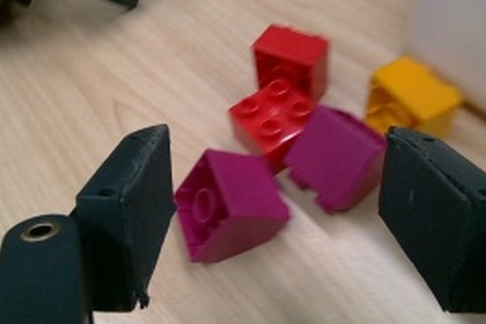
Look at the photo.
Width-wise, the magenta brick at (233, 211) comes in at 4.2 cm.
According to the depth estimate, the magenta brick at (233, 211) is 13.7 cm from the camera.
